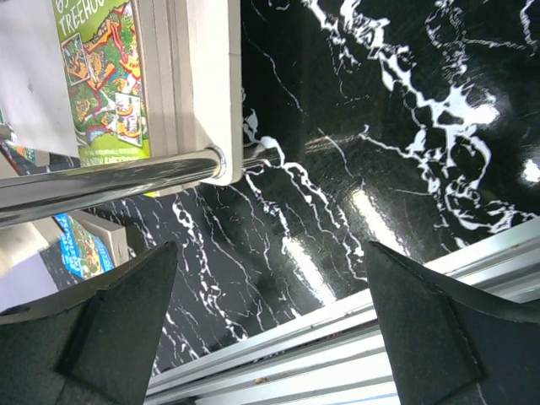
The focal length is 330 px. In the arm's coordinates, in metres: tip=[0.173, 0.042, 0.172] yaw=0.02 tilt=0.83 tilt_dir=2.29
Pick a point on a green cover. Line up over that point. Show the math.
Green cover: pixel (96, 29)
Spot straight below the gripper: (384, 185)
Offset right in the picture ≈ -0.205 m
Offset up in the picture ≈ 0.128 m
Picture right, in the arm's axes = (cos(yaw), sin(yaw)) = (cos(0.02), sin(0.02)) = (1.000, 0.020)
Picture up, in the arm's axes = (-sin(yaw), cos(yaw)) = (-0.020, 1.000)
Move = offset right × picture right + offset up × picture up = -0.205 × (1.000, 0.020) + 0.128 × (-0.020, 1.000) = (-0.208, 0.124) m
Target = tip + move = (0.173, 0.042) + (-0.208, 0.124) = (-0.035, 0.166) m
Distance to move = √((-0.208)² + 0.124²) = 0.242 m
Already lined up (within 0.02 m)? 0.242 ≥ 0.02, so no
